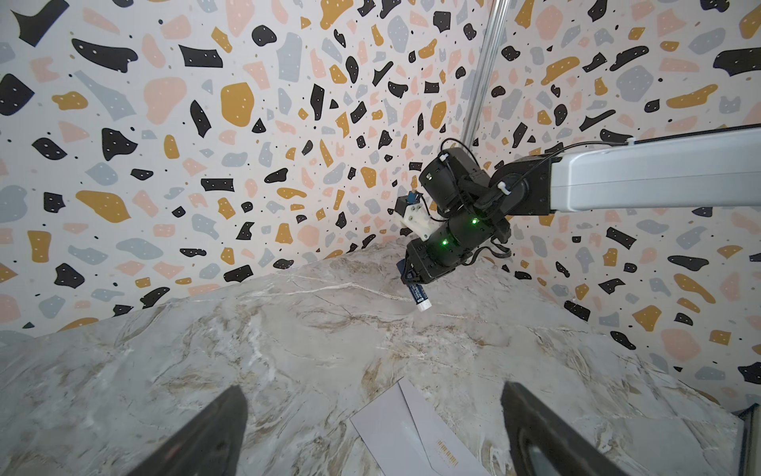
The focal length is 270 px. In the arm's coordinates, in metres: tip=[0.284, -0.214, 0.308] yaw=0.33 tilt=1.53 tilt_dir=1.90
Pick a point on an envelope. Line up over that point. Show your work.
Envelope: at (405, 432)
Spot straight below the gripper: below the image
Error right in the image ≈ 0.077 m
Error up in the image ≈ 0.151 m
Image right, in the arm's axes = (cos(yaw), sin(yaw)) = (cos(0.33), sin(0.33)) = (0.946, 0.324)
Image up, in the arm's axes = (-sin(yaw), cos(yaw)) = (-0.324, 0.946)
Move = error right × image right + error up × image up = 0.077 × (0.946, 0.324) + 0.151 × (-0.324, 0.946) = (0.024, 0.168) m
New position = tip + move = (0.284, -0.214) + (0.024, 0.168) = (0.308, -0.046) m
Distance to move = √(0.024² + 0.168²) = 0.170 m
Lined up before the move (within 0.02 m)? 0.170 ≥ 0.02, so no
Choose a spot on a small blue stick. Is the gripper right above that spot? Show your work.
Small blue stick: at (420, 298)
Spot straight below the gripper: below the image
Error right in the image ≈ 0.113 m
Error up in the image ≈ 0.332 m
Image right, in the arm's axes = (cos(yaw), sin(yaw)) = (cos(0.33), sin(0.33)) = (0.946, 0.324)
Image up, in the arm's axes = (-sin(yaw), cos(yaw)) = (-0.324, 0.946)
Move = error right × image right + error up × image up = 0.113 × (0.946, 0.324) + 0.332 × (-0.324, 0.946) = (-0.001, 0.351) m
New position = tip + move = (0.284, -0.214) + (-0.001, 0.351) = (0.283, 0.137) m
Distance to move = √((-0.001)² + 0.351²) = 0.351 m
Lined up (within 0.02 m)? 0.351 ≥ 0.02, so no
